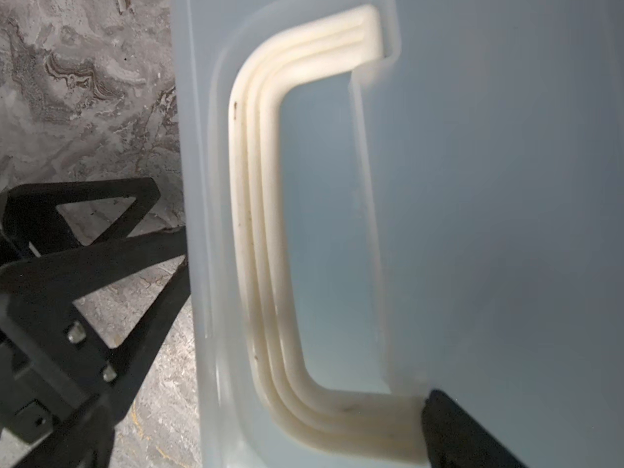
sideways and up-down TCP shift to the white handle at column 262, row 242: Left 0.4 cm, up 3.6 cm
the white handle at column 262, row 242 depth from viewpoint: 10.7 cm
